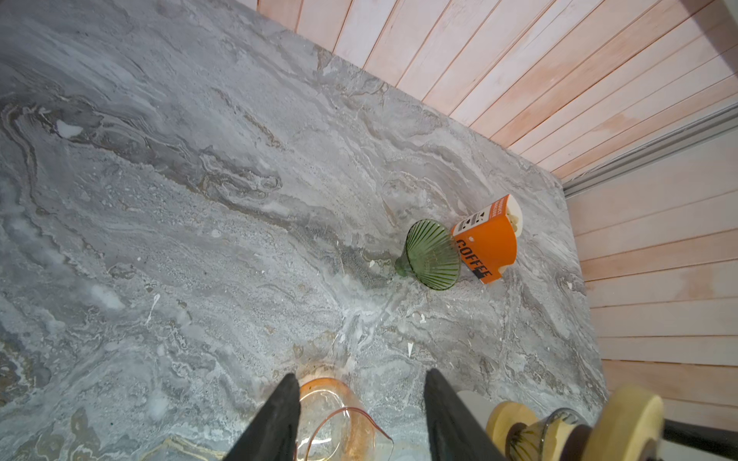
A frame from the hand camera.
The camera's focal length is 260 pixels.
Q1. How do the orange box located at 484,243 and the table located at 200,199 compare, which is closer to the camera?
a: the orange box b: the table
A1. b

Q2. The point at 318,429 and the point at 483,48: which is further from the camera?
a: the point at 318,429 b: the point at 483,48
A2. b

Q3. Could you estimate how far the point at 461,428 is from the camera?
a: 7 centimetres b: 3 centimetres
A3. a

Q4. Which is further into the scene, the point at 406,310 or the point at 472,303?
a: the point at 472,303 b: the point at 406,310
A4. a

